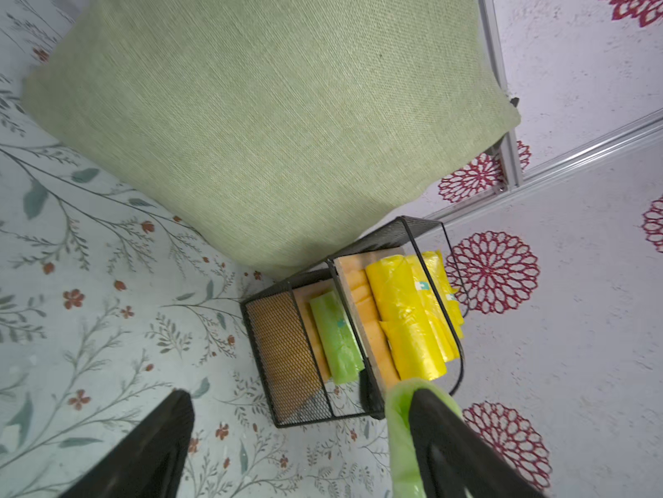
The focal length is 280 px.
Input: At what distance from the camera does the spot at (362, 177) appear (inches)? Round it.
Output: 12 in.
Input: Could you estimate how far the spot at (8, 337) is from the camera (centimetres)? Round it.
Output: The spot at (8, 337) sits about 18 cm away.
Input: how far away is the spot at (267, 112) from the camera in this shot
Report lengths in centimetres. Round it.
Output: Roughly 22 cm.
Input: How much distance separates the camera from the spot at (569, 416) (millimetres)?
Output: 594 mm, roughly.
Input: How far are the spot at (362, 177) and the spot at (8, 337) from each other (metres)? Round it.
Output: Roughly 0.32 m in a straight line.
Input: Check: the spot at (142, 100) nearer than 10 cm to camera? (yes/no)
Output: no
